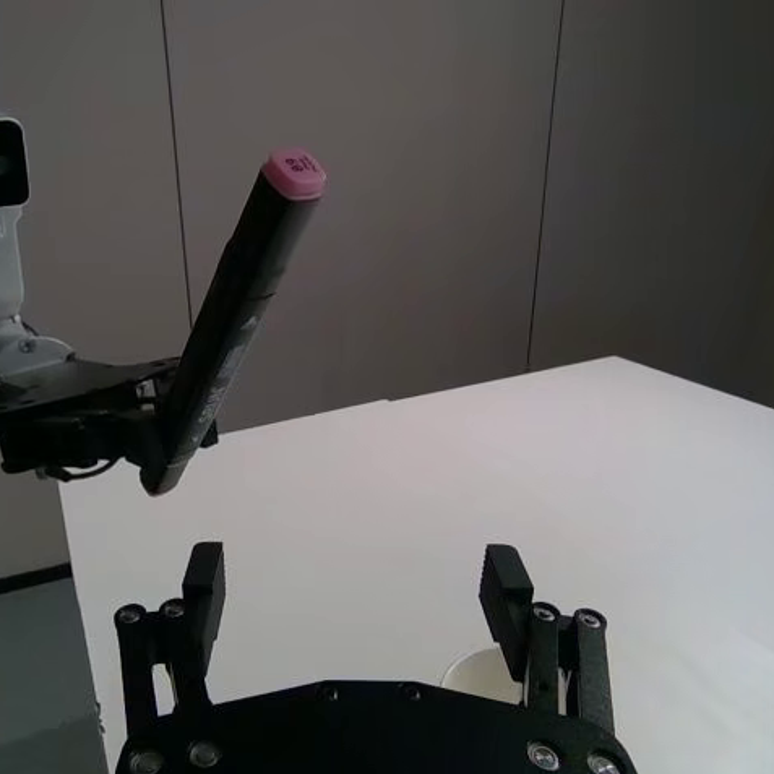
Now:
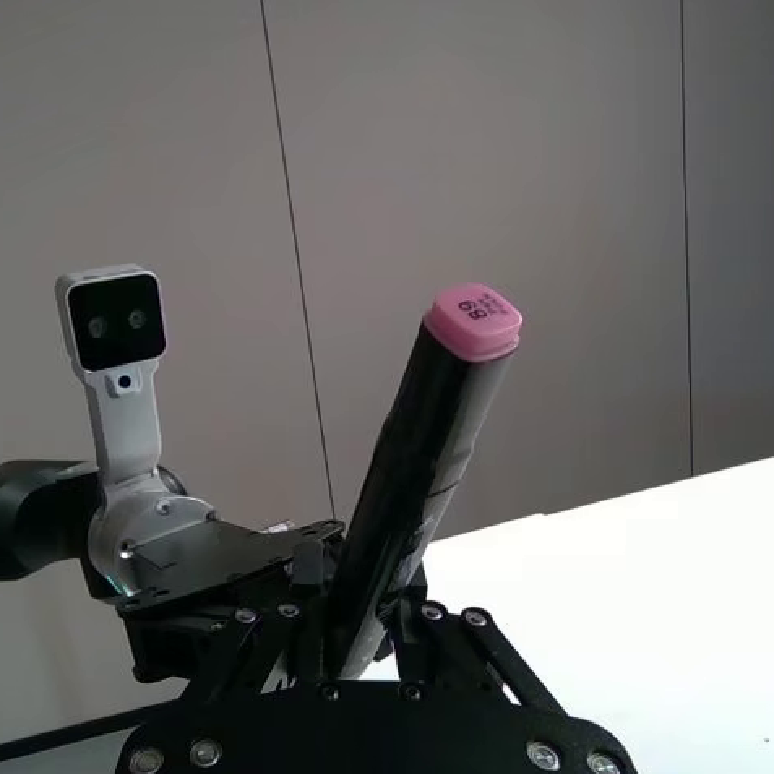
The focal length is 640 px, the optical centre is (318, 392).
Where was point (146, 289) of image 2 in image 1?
[11, 136]
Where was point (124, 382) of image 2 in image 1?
out of view
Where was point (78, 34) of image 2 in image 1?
out of view
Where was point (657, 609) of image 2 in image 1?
[469, 474]
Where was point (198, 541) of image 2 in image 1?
[59, 373]
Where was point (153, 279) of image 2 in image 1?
[18, 127]
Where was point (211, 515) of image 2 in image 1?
[72, 356]
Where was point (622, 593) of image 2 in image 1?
[443, 461]
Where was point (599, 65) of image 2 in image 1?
out of view
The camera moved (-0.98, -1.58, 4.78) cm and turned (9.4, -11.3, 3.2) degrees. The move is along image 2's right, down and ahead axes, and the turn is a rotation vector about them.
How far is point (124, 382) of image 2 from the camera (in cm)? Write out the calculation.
Match in image 1: out of view, so can't triangulate
Estimated depth ≈ 30.8 cm
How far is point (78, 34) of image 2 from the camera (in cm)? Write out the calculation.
Match in image 1: out of view, so can't triangulate
Estimated depth ≈ 117.3 cm
